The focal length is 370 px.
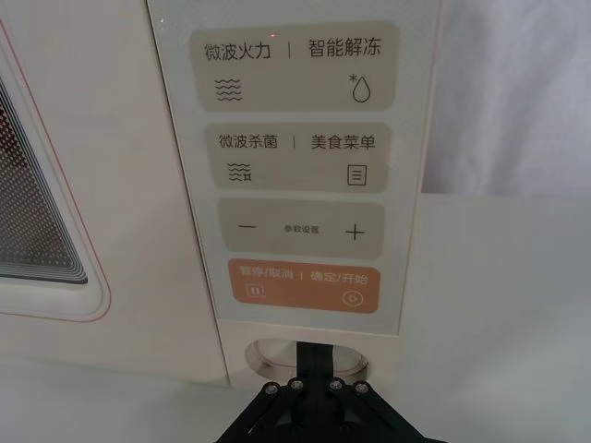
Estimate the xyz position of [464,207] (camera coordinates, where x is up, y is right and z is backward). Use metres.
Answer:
(0.017, 0.171, -0.364)

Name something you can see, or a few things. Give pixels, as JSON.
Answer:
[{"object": "button", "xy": [276, 354]}]

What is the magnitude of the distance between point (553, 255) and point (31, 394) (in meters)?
0.376

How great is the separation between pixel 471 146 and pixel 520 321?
0.850 ft

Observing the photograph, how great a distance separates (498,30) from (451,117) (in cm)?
9.4

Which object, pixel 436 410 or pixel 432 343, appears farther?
pixel 432 343

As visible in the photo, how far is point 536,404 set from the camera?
187 mm

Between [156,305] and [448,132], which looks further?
[448,132]

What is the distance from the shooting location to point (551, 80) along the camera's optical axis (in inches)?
15.06

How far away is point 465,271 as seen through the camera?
27.9cm

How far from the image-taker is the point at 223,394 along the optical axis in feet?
0.649

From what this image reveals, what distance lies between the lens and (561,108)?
15.51 inches

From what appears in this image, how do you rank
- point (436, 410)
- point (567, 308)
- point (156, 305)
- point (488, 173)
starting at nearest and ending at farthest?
point (156, 305) < point (436, 410) < point (567, 308) < point (488, 173)

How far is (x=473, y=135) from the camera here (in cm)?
42.5

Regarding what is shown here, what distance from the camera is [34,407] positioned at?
0.647 ft

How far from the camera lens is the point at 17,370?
0.716 ft

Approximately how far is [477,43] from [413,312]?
0.992ft

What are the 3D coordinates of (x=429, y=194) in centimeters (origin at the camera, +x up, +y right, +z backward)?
(3.2, 14.5, -39.1)
